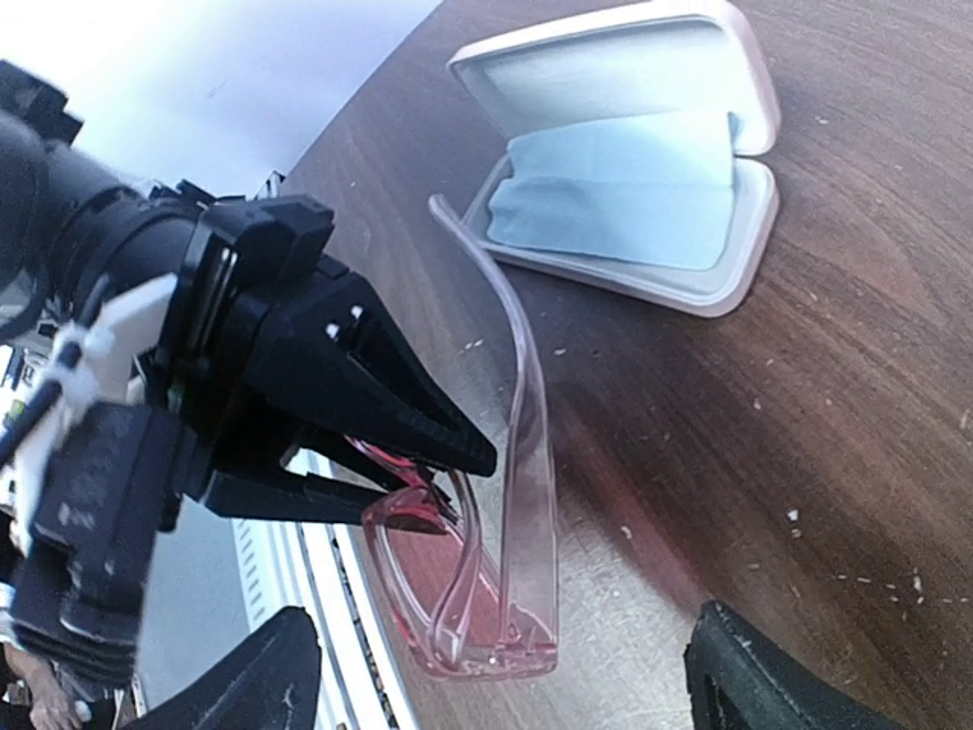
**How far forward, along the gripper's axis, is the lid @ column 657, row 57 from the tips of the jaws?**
14.4 centimetres

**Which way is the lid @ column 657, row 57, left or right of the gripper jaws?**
right

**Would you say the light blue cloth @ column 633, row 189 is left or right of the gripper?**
right

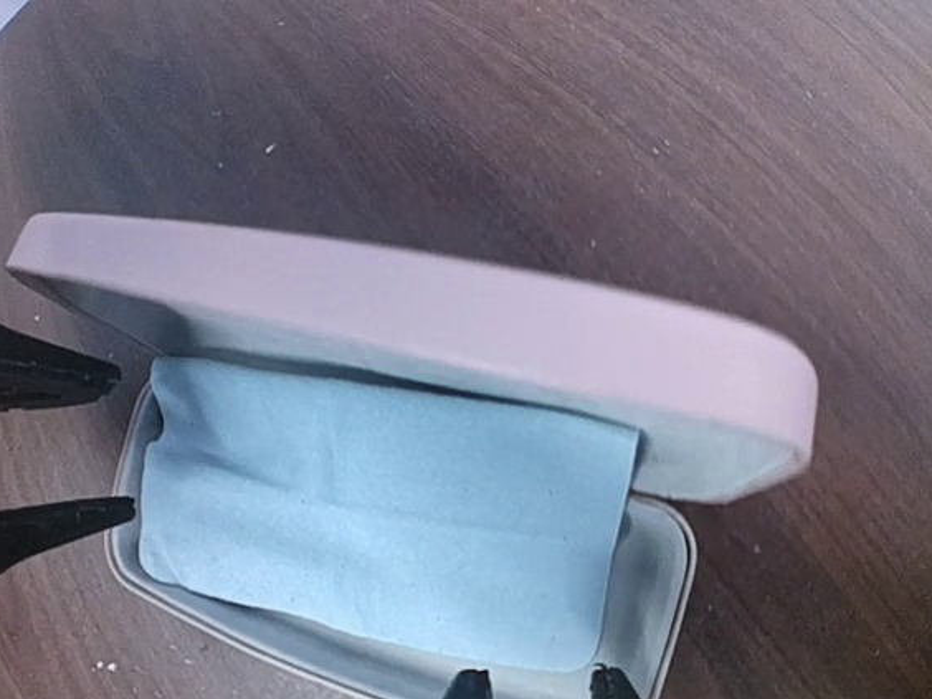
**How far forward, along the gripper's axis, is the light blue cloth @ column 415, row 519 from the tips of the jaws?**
4.5 centimetres

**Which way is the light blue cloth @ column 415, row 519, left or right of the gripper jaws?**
left

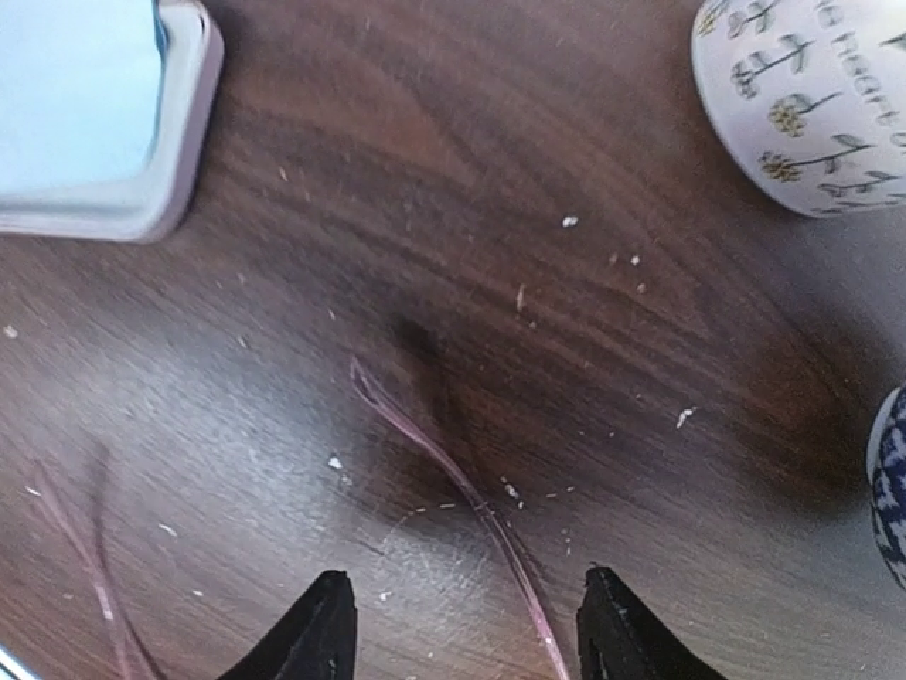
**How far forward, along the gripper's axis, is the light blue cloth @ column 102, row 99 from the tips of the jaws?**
6.1 centimetres

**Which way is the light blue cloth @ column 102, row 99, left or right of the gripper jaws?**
left

